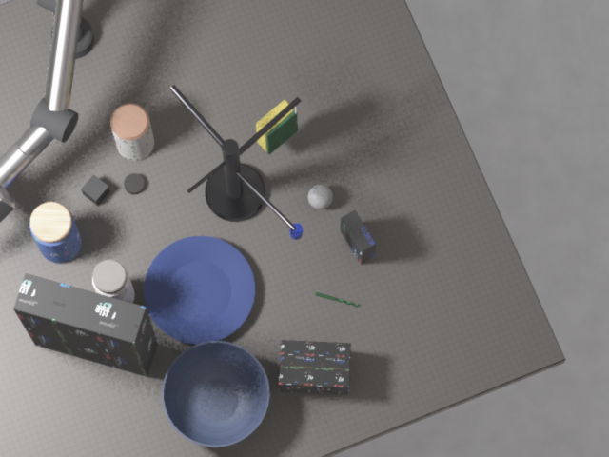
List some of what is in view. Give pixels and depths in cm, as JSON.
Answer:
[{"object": "jar", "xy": [112, 281], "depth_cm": 328.3}]

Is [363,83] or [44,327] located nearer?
[44,327]

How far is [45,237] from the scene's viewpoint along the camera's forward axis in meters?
3.31

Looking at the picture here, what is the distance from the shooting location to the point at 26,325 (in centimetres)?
324.3

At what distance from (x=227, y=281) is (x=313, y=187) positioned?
8.61 inches

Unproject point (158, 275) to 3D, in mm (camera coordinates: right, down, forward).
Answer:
(-249, 80, 3419)

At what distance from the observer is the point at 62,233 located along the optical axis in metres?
3.31

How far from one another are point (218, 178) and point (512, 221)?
987 mm

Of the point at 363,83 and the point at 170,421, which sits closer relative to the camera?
the point at 170,421

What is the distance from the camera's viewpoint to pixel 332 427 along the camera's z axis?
336.2 cm

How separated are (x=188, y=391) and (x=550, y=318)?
1.09 metres

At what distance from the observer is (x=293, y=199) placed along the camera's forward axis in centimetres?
347.0

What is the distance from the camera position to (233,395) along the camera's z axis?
337.2cm

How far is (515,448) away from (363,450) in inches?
12.26

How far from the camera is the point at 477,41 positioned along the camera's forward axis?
4.36 metres

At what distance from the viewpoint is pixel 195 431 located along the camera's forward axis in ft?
10.96

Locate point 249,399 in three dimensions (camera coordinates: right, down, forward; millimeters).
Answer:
(-92, 287, 3364)
